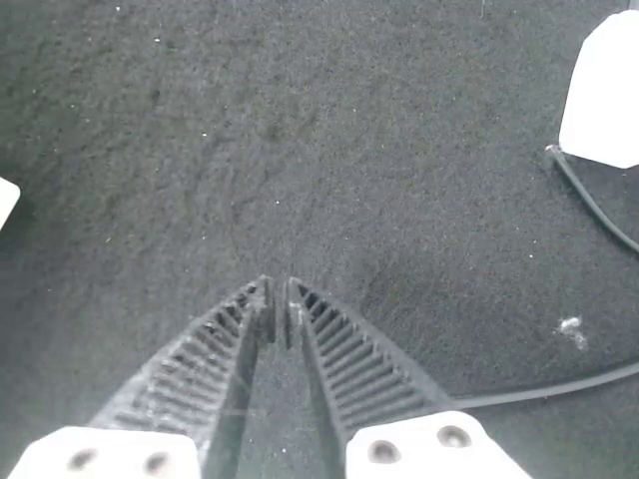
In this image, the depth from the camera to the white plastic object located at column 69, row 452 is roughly 7.4 centimeters.
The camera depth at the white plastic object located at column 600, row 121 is 16.5 centimeters.
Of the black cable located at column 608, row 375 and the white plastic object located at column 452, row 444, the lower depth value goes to the white plastic object.
